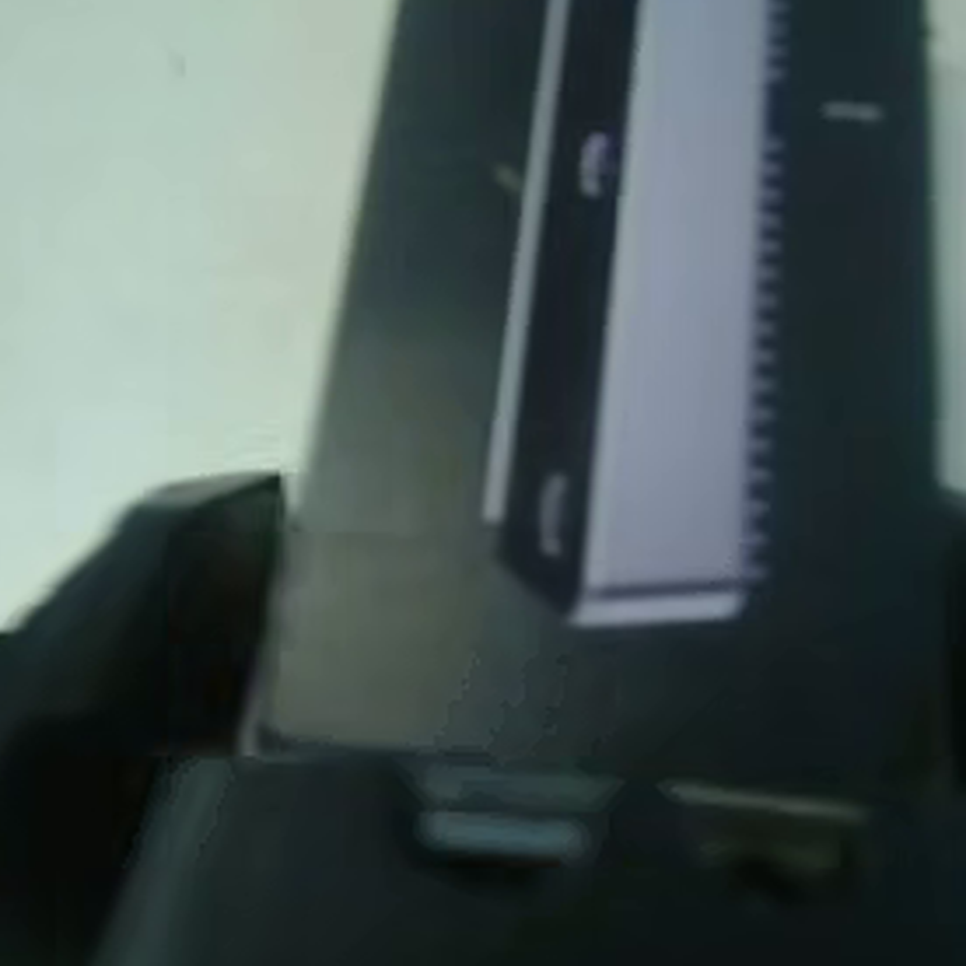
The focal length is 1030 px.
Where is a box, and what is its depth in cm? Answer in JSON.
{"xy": [610, 533], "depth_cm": 9.0}
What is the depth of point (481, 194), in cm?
10.2
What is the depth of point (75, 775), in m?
0.075
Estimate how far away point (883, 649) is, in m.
0.086
